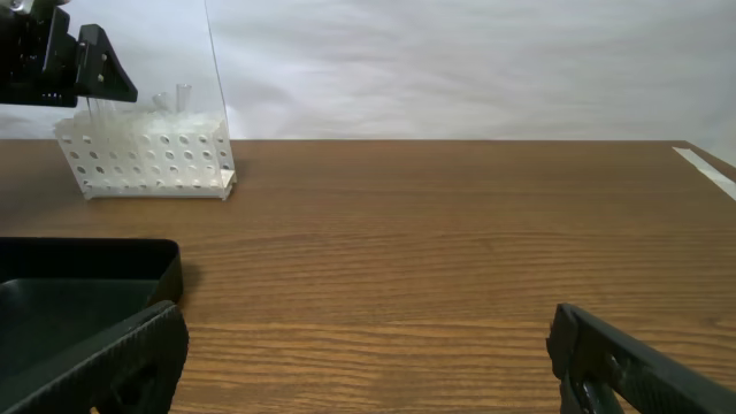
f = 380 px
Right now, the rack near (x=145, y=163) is forty-three centimetres from the gripper tips.
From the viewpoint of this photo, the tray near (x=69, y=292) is thirty-three centimetres away.
